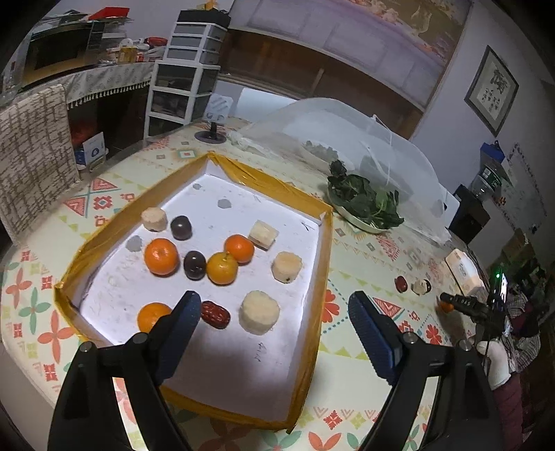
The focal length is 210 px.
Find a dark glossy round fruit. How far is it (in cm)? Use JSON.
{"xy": [193, 262], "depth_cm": 19.8}
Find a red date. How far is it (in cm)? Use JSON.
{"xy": [212, 314], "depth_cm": 17.5}
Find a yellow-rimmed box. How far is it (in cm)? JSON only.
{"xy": [232, 375], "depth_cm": 15.5}
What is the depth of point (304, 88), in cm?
125.8
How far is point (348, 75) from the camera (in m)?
1.11
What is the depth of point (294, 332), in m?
0.21
